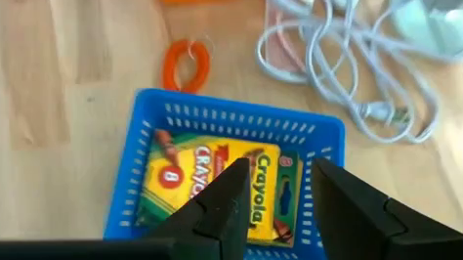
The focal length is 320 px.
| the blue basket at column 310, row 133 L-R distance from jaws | 3.0 cm to the right |
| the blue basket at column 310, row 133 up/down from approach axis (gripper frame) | 4.1 cm down |
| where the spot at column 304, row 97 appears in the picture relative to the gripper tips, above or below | above |
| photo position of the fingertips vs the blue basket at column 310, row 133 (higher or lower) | lower |
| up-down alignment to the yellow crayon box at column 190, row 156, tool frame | 5.2 cm down |
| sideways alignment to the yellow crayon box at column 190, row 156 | 6.1 cm to the left |
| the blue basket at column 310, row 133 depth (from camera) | 25.2 cm |
